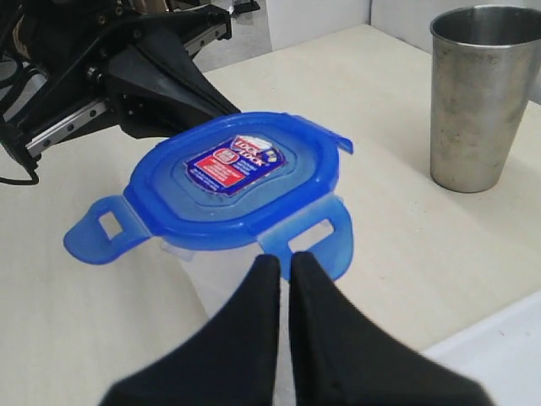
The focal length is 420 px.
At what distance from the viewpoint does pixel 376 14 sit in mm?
707

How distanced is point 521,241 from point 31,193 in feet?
1.64

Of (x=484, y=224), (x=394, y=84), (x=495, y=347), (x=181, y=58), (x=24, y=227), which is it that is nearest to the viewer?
(x=181, y=58)

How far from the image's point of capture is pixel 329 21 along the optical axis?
72.7 cm

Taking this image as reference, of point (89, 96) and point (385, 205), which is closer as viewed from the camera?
point (89, 96)

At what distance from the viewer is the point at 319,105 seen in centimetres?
55.6

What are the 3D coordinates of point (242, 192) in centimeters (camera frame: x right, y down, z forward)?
(-1.1, 0.2, 15.8)

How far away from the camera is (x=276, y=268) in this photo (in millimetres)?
104

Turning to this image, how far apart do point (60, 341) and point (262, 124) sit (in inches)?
10.02

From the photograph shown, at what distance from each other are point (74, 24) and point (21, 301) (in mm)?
250

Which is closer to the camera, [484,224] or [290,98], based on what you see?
[484,224]

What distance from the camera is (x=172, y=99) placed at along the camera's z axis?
0.731ft

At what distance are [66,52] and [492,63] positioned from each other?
28.2 cm

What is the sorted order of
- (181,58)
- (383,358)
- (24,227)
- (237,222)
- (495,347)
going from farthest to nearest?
(24,227) > (495,347) > (181,58) > (237,222) > (383,358)

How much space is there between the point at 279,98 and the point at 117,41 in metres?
0.37

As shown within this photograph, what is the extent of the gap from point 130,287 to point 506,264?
12.03 inches

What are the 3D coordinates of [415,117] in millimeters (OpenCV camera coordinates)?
(174, -84, 501)

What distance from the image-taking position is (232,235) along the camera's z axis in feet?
0.47

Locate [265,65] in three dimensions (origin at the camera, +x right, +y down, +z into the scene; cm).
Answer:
(-0.7, -19.9, 67.8)

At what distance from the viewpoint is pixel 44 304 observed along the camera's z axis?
357 millimetres

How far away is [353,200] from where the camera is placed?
15.94 inches

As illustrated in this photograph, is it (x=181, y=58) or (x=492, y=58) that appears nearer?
(x=181, y=58)

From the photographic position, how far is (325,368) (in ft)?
0.20
